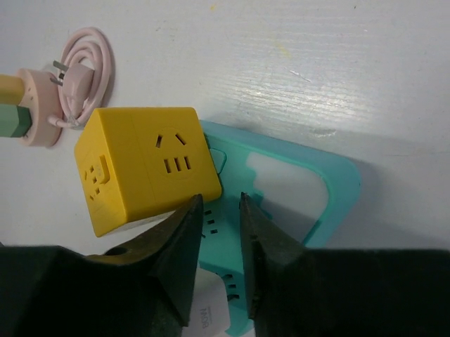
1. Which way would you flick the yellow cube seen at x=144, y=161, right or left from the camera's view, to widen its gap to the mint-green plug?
Right.
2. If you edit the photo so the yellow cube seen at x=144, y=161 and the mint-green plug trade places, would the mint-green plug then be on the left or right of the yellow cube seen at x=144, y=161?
Right.
